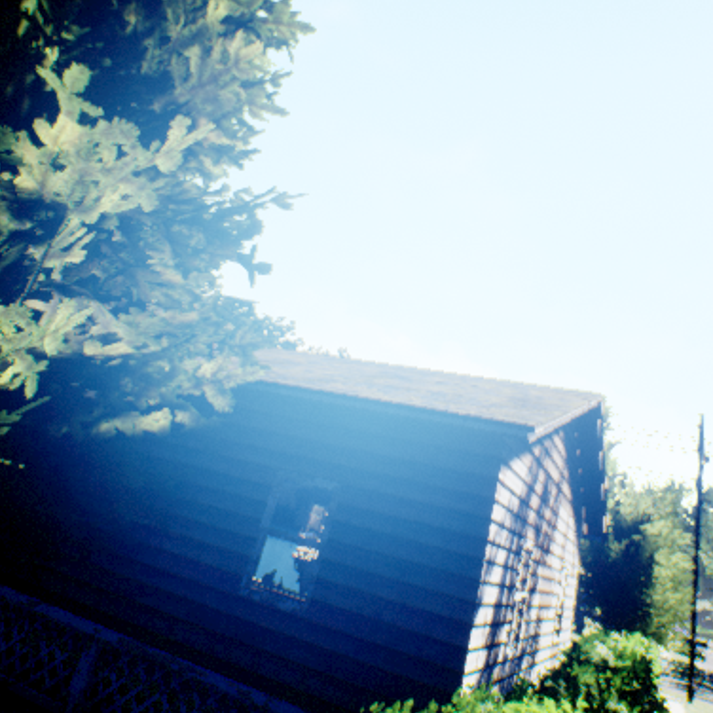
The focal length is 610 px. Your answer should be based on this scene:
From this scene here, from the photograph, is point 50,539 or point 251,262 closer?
point 251,262

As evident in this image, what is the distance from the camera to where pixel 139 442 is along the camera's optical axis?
8777 mm

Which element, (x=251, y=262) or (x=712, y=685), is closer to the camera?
(x=251, y=262)

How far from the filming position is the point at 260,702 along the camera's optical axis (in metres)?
8.04

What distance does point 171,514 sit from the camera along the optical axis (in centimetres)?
962

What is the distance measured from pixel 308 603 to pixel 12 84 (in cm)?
733

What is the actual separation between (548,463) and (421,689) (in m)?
4.82

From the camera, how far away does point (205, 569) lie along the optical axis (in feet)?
29.8

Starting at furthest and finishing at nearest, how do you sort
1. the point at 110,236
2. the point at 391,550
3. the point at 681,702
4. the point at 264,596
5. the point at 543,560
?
the point at 681,702 → the point at 543,560 → the point at 264,596 → the point at 391,550 → the point at 110,236

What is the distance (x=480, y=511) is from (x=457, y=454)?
75cm

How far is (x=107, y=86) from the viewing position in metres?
7.93

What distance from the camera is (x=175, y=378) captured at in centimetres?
730

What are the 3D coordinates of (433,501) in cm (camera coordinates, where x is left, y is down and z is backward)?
(-102, 179, -804)

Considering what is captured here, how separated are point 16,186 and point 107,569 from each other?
18.3 feet

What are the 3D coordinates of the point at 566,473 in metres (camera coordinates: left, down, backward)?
(-4.49, 2.41, -12.97)

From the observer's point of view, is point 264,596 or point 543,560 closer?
point 264,596

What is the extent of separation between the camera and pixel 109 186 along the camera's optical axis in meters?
6.62

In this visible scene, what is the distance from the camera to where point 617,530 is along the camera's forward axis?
21.1m

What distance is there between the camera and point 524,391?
35.9ft

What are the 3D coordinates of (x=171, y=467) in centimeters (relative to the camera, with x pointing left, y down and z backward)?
(261, 152, -950)

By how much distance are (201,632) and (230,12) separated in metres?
8.07

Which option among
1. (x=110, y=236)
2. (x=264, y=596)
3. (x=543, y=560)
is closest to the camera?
(x=110, y=236)

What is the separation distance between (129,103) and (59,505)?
579cm
